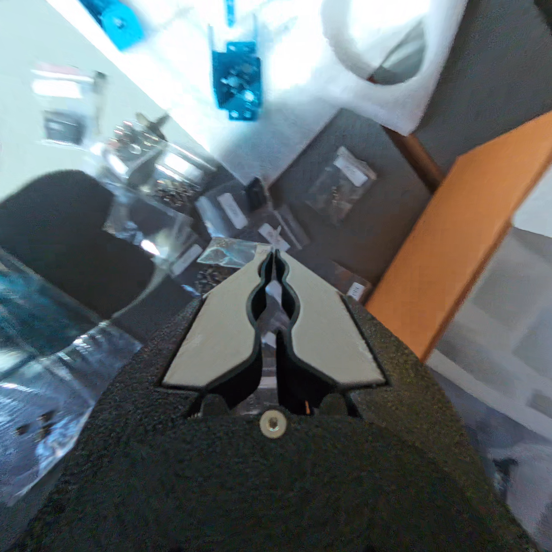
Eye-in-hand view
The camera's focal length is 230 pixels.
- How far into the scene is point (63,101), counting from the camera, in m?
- 0.177 m.
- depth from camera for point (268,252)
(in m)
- 0.133 m.
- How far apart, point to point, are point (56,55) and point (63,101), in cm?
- 3.3 cm.
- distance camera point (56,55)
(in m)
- 0.174 m.
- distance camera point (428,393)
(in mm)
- 61 mm.
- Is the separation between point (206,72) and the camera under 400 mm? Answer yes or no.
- Yes.
